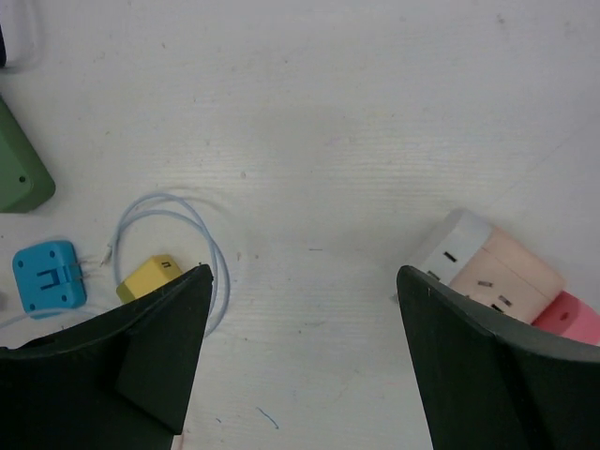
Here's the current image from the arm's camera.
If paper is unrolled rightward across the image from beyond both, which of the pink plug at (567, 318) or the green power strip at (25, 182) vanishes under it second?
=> the pink plug
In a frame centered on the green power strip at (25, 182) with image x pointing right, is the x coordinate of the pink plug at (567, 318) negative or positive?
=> positive
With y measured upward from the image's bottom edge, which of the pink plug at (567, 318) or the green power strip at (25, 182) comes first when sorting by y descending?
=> the green power strip
